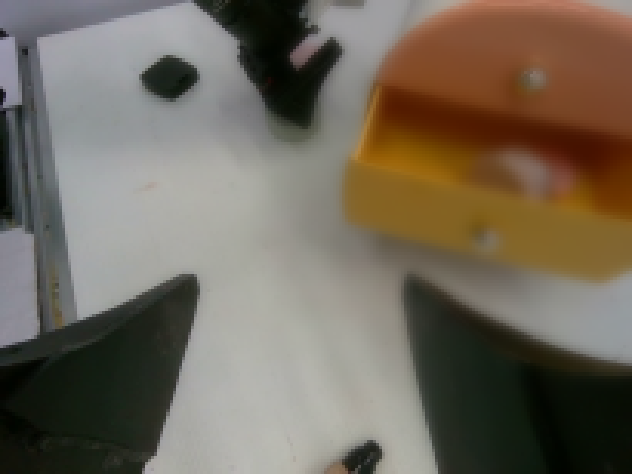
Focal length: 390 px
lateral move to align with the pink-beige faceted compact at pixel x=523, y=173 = right 159 millimeters
